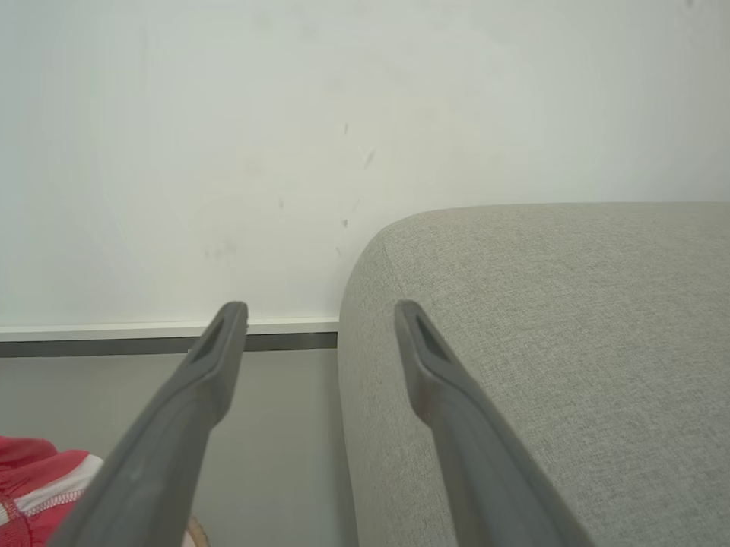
Prompt: Is it the case that the spot at (714, 377) lies farther from the camera than the spot at (65, 441)? (Y/N)
Response: N

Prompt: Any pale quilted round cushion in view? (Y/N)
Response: N

Prompt: Verify: the cushion at (608, 342) has smaller depth from the camera than the spot at (118, 279). (Y/N)
Response: Y

